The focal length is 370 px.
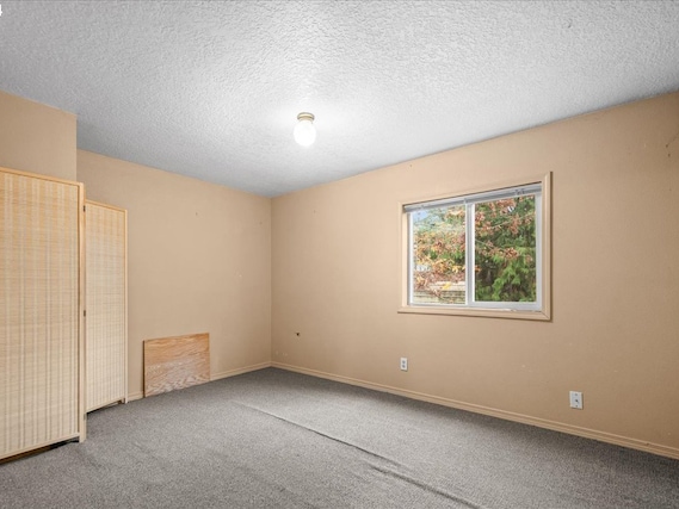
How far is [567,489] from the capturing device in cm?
205

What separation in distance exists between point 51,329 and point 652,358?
3.96 metres

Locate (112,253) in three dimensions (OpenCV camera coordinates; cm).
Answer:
(-207, -1, 330)

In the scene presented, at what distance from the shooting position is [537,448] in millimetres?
2514

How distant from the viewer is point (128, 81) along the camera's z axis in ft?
7.21

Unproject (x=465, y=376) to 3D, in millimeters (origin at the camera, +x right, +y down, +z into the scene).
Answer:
(1112, 1073, 3273)

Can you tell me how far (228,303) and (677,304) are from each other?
13.6 ft

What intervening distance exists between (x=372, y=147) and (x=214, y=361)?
9.93ft

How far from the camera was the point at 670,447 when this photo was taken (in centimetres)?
239

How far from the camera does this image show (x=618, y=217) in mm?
2609

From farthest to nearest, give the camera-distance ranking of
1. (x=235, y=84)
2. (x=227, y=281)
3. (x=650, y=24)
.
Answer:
(x=227, y=281), (x=235, y=84), (x=650, y=24)

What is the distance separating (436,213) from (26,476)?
3627 mm

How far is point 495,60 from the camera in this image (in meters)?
2.04

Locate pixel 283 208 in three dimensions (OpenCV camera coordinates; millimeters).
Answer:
(-771, -635, 5000)

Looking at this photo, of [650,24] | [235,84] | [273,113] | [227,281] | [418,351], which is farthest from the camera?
[227,281]

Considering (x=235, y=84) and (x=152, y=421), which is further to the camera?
(x=152, y=421)

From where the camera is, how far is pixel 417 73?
2158 mm

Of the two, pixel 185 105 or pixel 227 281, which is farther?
pixel 227 281

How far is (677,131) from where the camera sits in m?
2.43

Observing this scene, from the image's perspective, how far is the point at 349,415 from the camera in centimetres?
315

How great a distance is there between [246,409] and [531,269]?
2735 mm

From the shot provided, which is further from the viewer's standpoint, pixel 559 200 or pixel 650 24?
pixel 559 200

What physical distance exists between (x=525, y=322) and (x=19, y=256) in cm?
362
